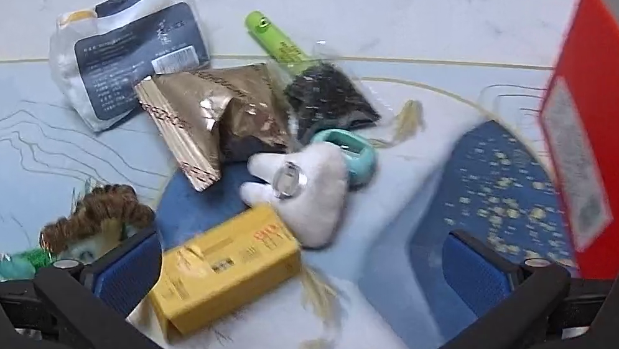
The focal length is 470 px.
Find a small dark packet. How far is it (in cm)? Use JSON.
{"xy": [329, 95], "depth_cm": 28.1}
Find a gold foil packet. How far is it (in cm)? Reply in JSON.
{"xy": [214, 114], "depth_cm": 24.9}
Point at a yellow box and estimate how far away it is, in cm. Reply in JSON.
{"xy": [226, 279], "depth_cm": 20.0}
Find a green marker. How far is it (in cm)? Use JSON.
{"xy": [277, 38], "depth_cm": 33.2}
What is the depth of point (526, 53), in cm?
33.2
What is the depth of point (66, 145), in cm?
29.9
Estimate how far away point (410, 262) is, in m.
0.233
